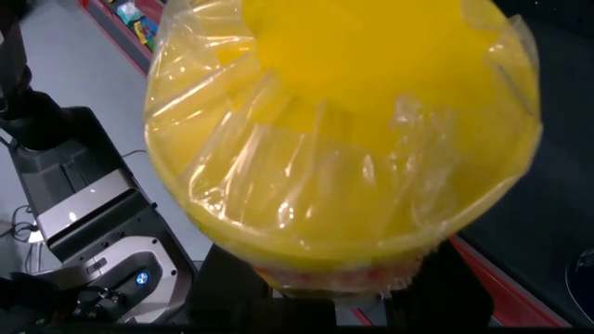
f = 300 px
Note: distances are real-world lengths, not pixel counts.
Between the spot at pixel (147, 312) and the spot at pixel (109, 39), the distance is 212 centimetres.
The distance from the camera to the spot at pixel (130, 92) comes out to 172 centimetres.
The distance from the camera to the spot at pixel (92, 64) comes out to 189 centimetres.
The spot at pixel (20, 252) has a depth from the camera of 130 centimetres.
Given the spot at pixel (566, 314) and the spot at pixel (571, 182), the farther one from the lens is the spot at pixel (571, 182).
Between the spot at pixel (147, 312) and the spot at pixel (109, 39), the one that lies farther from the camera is the spot at pixel (109, 39).
